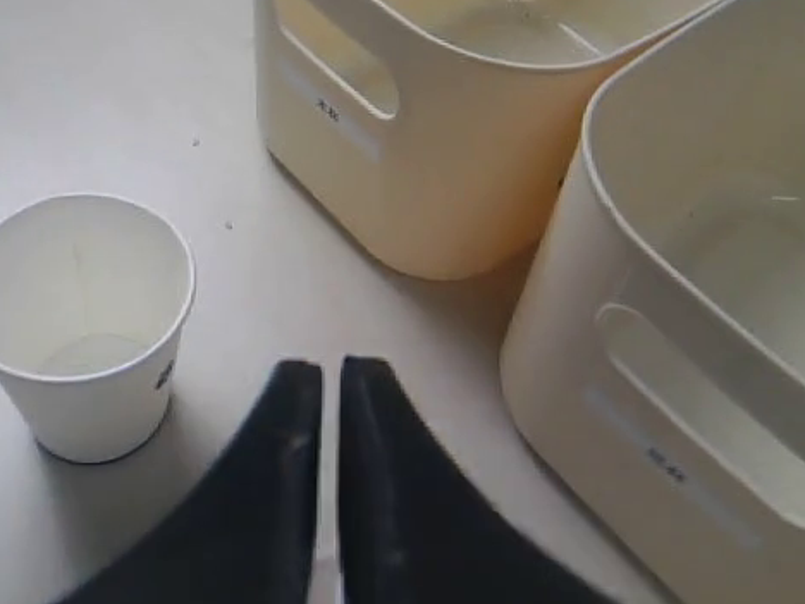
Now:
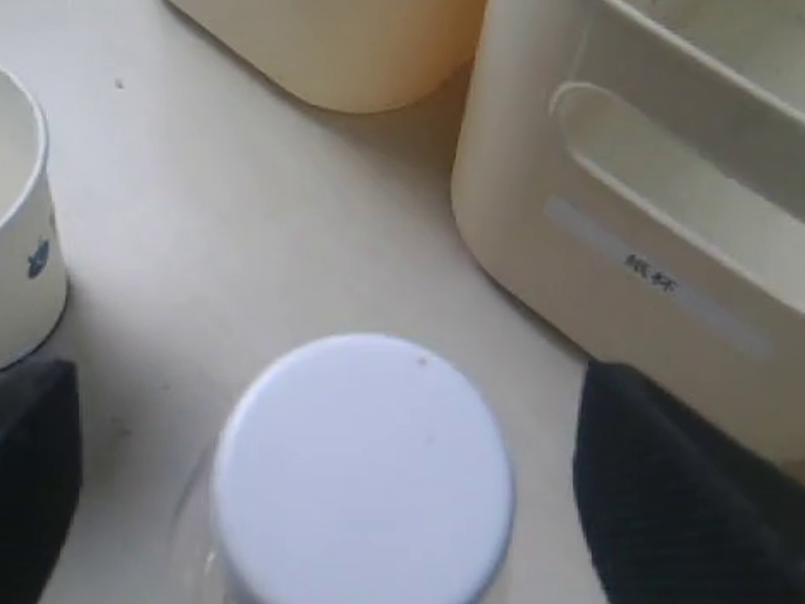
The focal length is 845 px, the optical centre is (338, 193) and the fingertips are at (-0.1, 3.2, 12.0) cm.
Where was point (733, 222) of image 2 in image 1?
[733, 434]
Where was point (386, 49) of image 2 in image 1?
[460, 233]
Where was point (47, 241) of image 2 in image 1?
[172, 361]
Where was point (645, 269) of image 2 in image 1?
[662, 461]
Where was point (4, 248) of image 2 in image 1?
[149, 365]
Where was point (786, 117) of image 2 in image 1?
[774, 364]
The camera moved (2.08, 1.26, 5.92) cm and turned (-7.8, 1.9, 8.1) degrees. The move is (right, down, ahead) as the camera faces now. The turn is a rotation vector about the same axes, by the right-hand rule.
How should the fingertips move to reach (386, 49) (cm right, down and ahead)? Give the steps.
Same point in image 1: (460, 233)
Lens distortion: small
With the camera's turn undone = (460, 233) rotated by (7.8, -1.9, -8.1) degrees = (428, 103)
Disparity in y = 103 - 49 = 54 px
Pixels from centre = 103 - 193 = -90 px
Depth = (focal length * move down - pixels from centre * move ahead) / disparity = (845 * 1.26 - (-90) * 5.92) / 54 = (1064.7 - (-532.8)) / 54 = 1597.5 / 54 = 29.6 cm
Right of the camera = (x - centre x) * depth / focal length = (386 - 338) * 29.6 / 845 = 1.7 cm
Down from the camera = (y - centre y) * depth / focal length = (49 - 193) * 29.6 / 845 = -5.0 cm
From the fingertips = (right, down, depth) - fingertips = (1.7, -5.0, 29.6) - (-0.1, 3.2, 12.0) = (1.8, -8.2, 17.6) cm
Between the fingers? no
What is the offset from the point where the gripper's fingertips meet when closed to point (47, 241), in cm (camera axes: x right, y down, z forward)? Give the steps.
Same point in image 1: (172, 361)
Lens distortion: small
With the camera's turn undone = (172, 361) rotated by (7.8, -1.9, -8.1) degrees = (163, 268)
Disparity in x = 163 - 47 = 116 px
Pixels from centre = 163 - 338 = -175 px
Depth = (focal length * move right - pixels from centre * move ahead) / disparity = (845 * 2.08 - (-175) * 5.92) / 116 = (1757.6 - (-1036)) / 116 = 2793.6 / 116 = 24.1 cm
Right of the camera = (x - centre x) * depth / focal length = (47 - 338) * 24.1 / 845 = -8.3 cm
Down from the camera = (y - centre y) * depth / focal length = (241 - 193) * 24.1 / 845 = 1.4 cm
From the fingertips = (right, down, depth) - fingertips = (-8.3, 1.4, 24.1) - (-0.1, 3.2, 12.0) = (-8.2, -1.8, 12.1) cm
Between the fingers? no
